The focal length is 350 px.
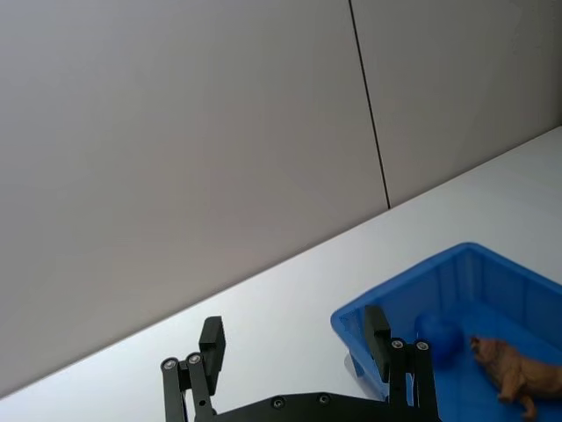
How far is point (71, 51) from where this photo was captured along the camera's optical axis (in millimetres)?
389

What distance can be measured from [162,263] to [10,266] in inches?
7.11

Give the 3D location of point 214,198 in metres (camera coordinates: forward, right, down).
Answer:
(0.502, -0.098, -0.011)

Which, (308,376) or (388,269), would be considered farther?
(388,269)

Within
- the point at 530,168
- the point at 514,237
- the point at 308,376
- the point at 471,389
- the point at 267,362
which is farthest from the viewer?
the point at 530,168

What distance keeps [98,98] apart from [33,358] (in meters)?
0.362

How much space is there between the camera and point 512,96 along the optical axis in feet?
2.117

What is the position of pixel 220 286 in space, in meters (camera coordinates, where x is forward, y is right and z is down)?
(0.546, -0.097, 0.127)

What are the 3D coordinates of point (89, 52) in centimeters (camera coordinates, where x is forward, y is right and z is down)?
(39.6, -22.4, -17.7)

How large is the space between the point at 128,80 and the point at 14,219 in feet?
0.711

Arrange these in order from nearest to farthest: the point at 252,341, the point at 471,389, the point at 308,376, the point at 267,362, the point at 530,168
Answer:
the point at 471,389
the point at 308,376
the point at 267,362
the point at 252,341
the point at 530,168

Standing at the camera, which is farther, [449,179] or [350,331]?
[449,179]

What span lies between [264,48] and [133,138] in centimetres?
21.0

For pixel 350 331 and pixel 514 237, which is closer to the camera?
pixel 350 331

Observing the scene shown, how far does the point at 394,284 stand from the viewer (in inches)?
13.58

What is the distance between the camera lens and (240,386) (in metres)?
0.379

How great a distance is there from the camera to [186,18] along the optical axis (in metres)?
0.423

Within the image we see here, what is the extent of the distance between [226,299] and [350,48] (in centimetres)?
41.5

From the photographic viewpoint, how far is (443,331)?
0.313 meters

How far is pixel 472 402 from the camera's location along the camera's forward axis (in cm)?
29.3

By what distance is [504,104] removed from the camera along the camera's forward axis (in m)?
0.645

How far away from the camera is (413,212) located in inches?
23.01

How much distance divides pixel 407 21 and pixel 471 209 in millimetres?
308
